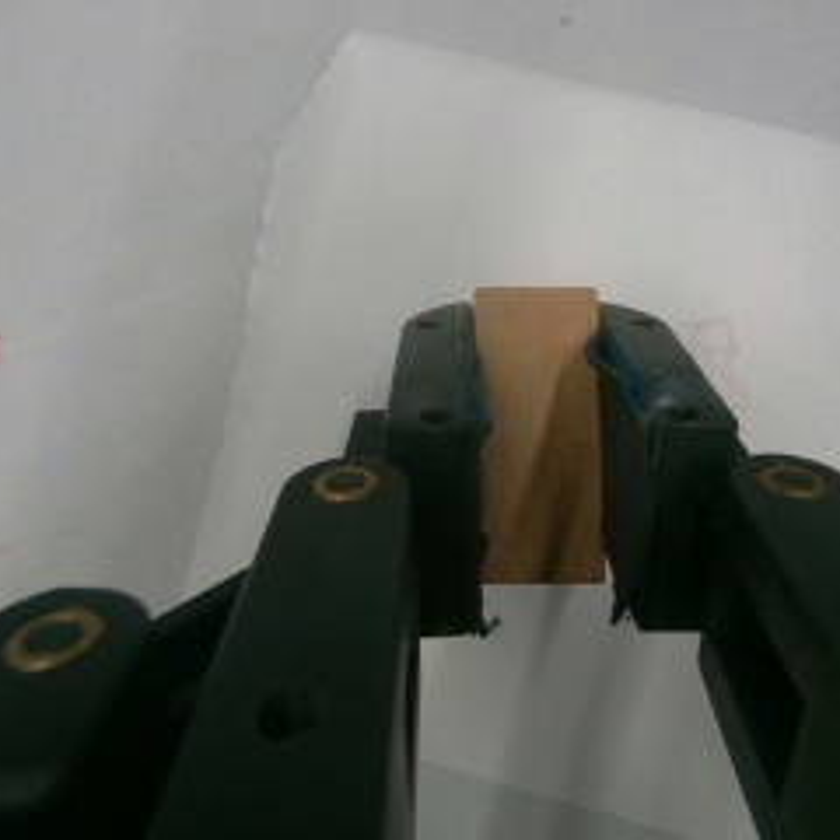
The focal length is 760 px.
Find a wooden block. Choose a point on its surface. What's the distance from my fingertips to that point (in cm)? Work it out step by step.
Where the fingertips would meet: pixel (524, 387), depth ≈ 10.8 cm
Wooden block: pixel (533, 323), depth ≈ 10.0 cm
Ahead = object depth − fingertip depth = 10.0 − 10.8 = -0.8 cm
Right of the fingertips ≈ 0.1 cm
Down from the fingertips ≈ -0.8 cm
Straight-line distance = √(ahead² + right² + down²) = √((-0.8)² + 0.1² + (-0.8)²) = 1.1 cm
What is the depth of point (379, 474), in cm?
7.8
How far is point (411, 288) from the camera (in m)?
0.121
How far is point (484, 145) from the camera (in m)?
0.123
